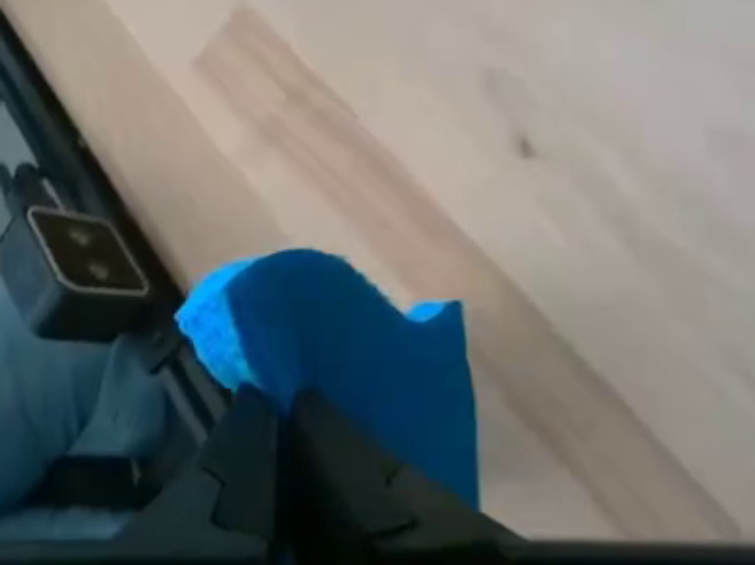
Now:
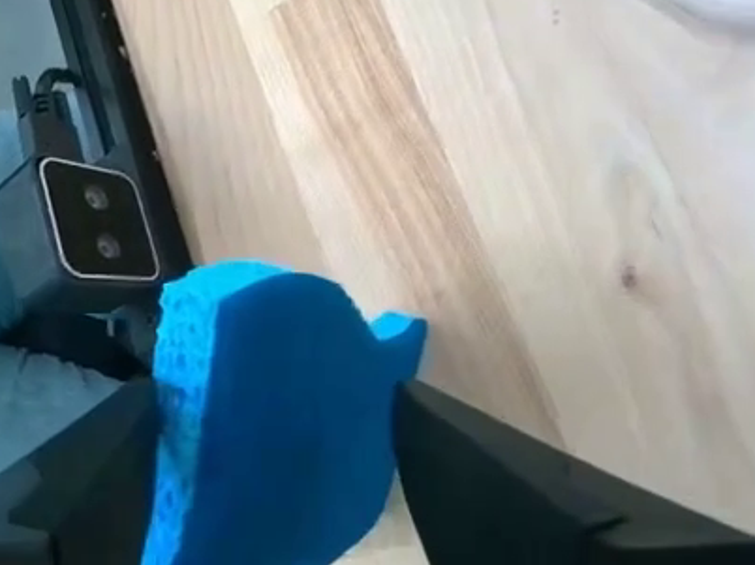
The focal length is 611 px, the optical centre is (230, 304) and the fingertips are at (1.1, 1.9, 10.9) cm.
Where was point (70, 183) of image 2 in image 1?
[56, 226]
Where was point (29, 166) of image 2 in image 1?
[18, 218]
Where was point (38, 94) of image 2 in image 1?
[18, 175]
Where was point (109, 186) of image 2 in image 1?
[91, 229]
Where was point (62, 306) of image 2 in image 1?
[69, 329]
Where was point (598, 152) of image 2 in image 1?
[469, 69]
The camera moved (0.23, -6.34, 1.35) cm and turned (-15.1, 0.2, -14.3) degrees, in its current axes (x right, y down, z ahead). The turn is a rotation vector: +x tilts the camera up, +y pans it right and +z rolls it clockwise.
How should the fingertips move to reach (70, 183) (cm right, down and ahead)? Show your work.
Match in image 1: (56, 226)
Lens distortion: small
With the camera's turn undone = (56, 226) rotated by (15.1, -0.2, 14.3) degrees = (87, 8)
Shift in y = 8 - 183 = -175 px
Pixels from centre = 8 - 304 = -296 px
Depth = (focal length * move down - pixels from centre * move ahead) / shift = (611 * (-6.34) - (-296) * 1.35) / (-175) = (-3873.74 - (-399.6)) / (-175) = -3474.14 / (-175) = 19.9 cm
Right of the camera = (x - centre x) * depth / focal length = (70 - 230) * 19.9 / 611 = -5.2 cm
Down from the camera = (y - centre y) * depth / focal length = (183 - 304) * 19.9 / 611 = -3.9 cm
From the fingertips = (right, down, depth) - fingertips = (-5.2, -3.9, 19.9) - (1.1, 1.9, 10.9) = (-6.3, -5.8, 9.0) cm
Between the fingers? no
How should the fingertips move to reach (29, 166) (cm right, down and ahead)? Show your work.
Match in image 1: (18, 218)
Lens distortion: small
With the camera's turn undone = (18, 218) rotated by (15.1, -0.2, 14.3) degrees = (48, -12)
Shift in y = -12 - 166 = -178 px
Pixels from centre = -12 - 304 = -316 px
Depth = (focal length * move down - pixels from centre * move ahead) / shift = (611 * (-6.34) - (-316) * 1.35) / (-178) = (-3873.74 - (-426.6)) / (-178) = -3447.14 / (-178) = 19.4 cm
Right of the camera = (x - centre x) * depth / focal length = (29 - 230) * 19.4 / 611 = -6.4 cm
Down from the camera = (y - centre y) * depth / focal length = (166 - 304) * 19.4 / 611 = -4.4 cm
From the fingertips = (right, down, depth) - fingertips = (-6.4, -4.4, 19.4) - (1.1, 1.9, 10.9) = (-7.5, -6.3, 8.5) cm
Between the fingers? no
